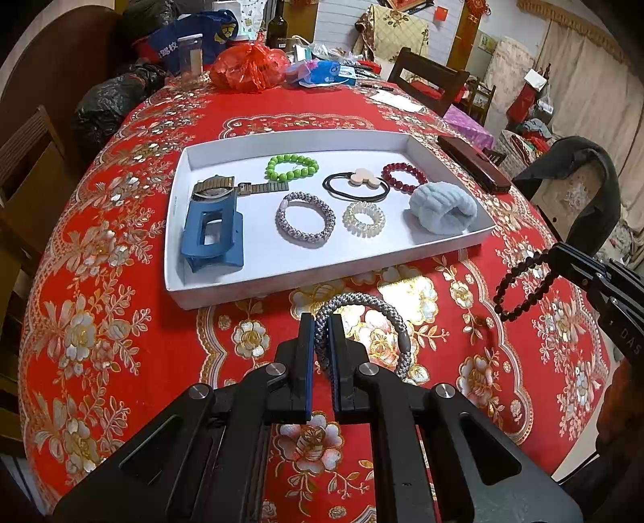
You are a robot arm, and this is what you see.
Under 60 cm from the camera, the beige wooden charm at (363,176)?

yes

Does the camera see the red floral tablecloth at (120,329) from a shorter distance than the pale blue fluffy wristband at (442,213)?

yes

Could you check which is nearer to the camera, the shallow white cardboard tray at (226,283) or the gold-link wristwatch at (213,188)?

shallow white cardboard tray

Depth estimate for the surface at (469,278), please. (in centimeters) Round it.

23

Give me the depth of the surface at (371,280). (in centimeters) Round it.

21

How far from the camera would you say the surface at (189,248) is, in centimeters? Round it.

18

